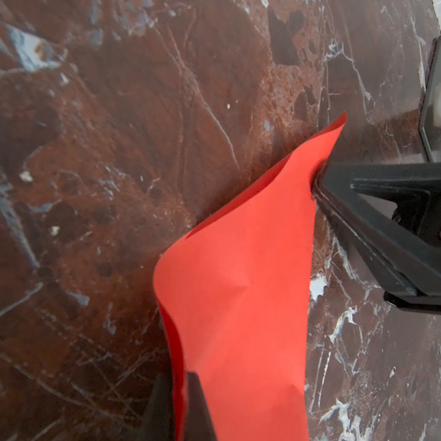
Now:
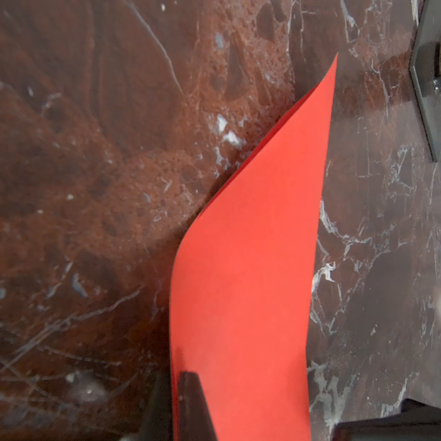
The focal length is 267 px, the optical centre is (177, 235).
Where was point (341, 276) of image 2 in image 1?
[362, 319]
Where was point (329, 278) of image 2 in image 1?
[351, 321]
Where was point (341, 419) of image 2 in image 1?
out of view
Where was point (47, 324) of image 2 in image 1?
[140, 356]
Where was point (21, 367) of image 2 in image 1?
[121, 390]
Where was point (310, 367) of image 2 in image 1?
[335, 405]
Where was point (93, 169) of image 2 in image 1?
[176, 232]
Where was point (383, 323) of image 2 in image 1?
[401, 366]
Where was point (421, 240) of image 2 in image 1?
hidden
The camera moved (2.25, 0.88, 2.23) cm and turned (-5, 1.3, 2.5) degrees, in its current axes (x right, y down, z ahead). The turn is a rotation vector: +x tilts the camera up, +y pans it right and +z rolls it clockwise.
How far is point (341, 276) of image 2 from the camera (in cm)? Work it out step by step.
Match in image 1: (362, 319)
Lens distortion: small, but non-square pixels can throw off triangulation
Depth ≈ 18.8 cm
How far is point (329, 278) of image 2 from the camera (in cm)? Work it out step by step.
Match in image 1: (351, 321)
Lens distortion: small, but non-square pixels can throw off triangulation
Depth ≈ 17.6 cm
